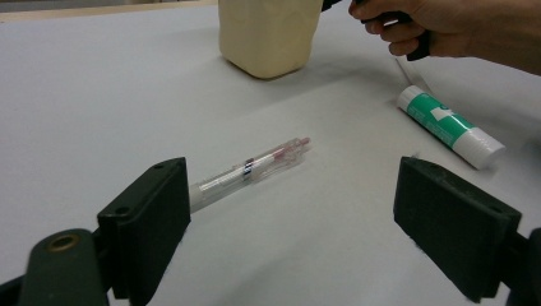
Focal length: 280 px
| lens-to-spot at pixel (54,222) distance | 147 mm |
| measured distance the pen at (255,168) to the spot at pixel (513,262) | 149 mm |
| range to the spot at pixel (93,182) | 169 mm |
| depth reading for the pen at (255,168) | 196 mm |
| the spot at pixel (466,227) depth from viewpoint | 69 mm |
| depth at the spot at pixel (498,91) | 359 mm |
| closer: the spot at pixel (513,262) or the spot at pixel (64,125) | The spot at pixel (513,262) |
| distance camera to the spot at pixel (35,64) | 258 mm |
